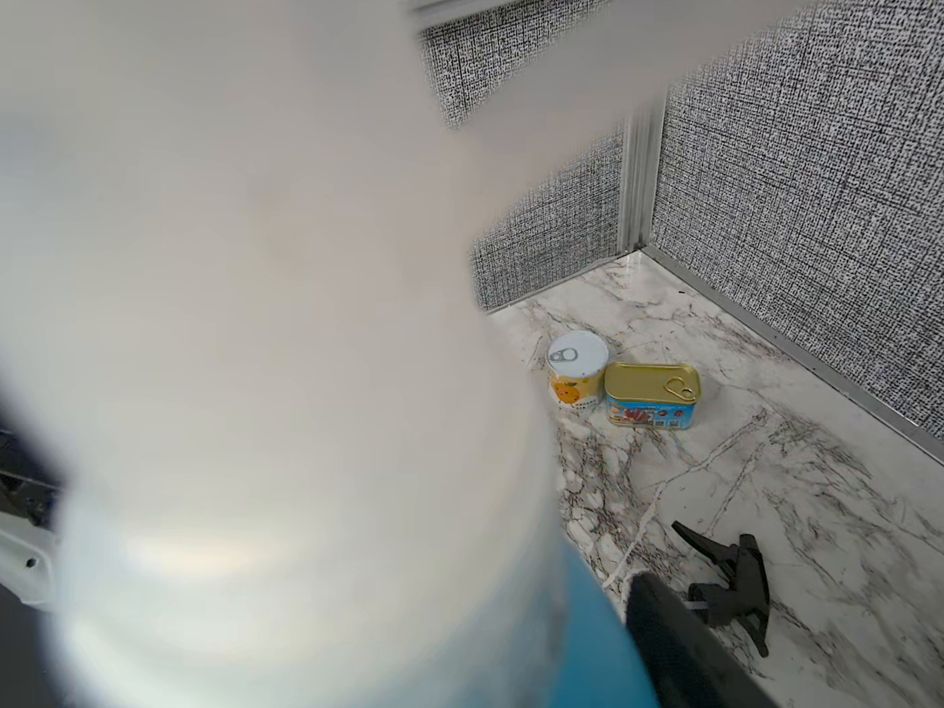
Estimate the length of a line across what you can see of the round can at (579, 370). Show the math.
True size ≈ 6.3 cm
Edge pixels: (549, 370), (603, 370)
Size in pixels = 603 − 549 = 54 px
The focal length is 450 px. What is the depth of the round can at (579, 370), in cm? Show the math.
Depth = focal length × true size ÷ size in pixels = 450 × 6.3 ÷ 54 = 52.5 cm
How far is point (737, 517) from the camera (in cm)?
44.8
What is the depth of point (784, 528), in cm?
43.4
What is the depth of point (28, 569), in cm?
32.3
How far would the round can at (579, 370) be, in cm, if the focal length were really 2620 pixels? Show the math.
Depth = focal length × true size ÷ size in pixels = 2620 × 6.3 ÷ 54 = 305.7 cm
